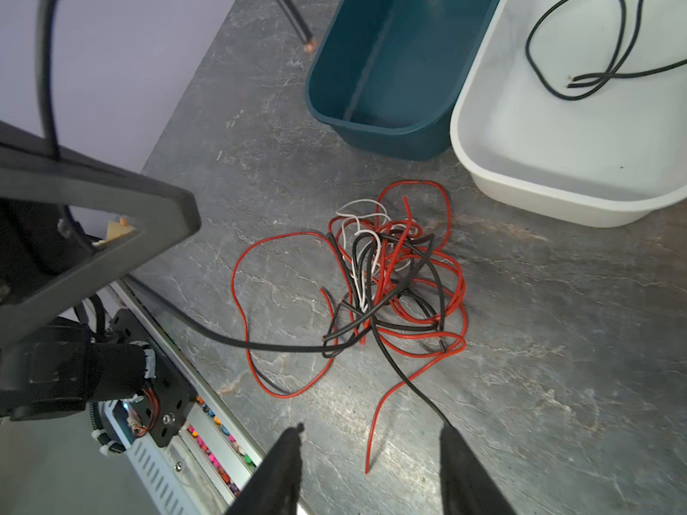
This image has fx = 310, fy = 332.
> I need the white tub at pixel (594, 160) at the teal bin at pixel (397, 52). Do I move it left or right in the picture?
left
> To bring the teal bin at pixel (397, 52) over to the white tub at pixel (594, 160), does the robot need to move it down or up in the image?
down
